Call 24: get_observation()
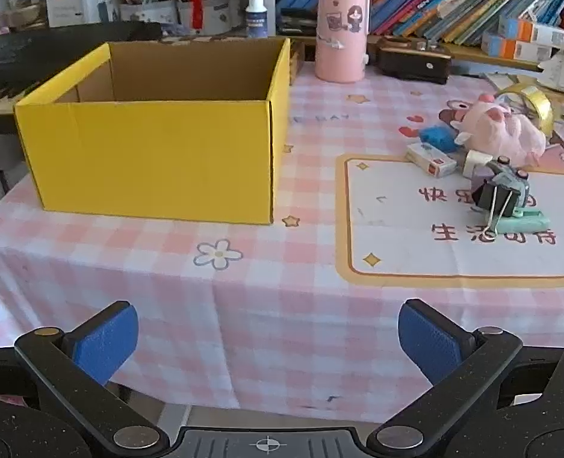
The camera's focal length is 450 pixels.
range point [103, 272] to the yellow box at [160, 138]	124 millimeters
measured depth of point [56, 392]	70 millimeters
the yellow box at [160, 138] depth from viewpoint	350 millimeters
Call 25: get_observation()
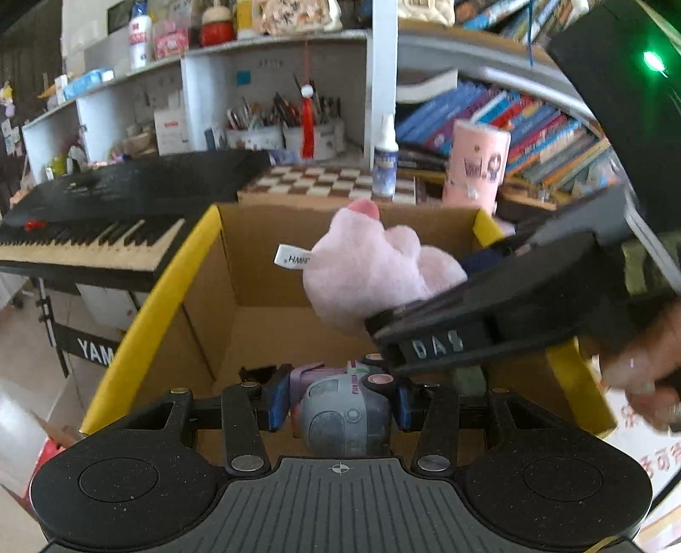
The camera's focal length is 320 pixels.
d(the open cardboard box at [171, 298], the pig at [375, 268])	124 millimeters
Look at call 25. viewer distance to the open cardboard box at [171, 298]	175 millimeters
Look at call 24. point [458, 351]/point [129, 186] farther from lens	point [129, 186]
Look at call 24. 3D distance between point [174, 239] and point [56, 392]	320 millimeters
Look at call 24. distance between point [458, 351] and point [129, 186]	340 millimeters
